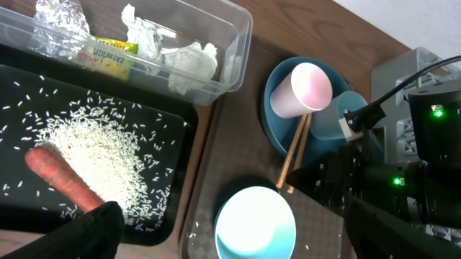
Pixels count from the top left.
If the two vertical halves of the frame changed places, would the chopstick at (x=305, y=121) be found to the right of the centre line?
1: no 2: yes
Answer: 1: no
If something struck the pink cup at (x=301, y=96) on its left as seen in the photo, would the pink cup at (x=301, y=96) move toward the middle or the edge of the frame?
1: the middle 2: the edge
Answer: 2: the edge
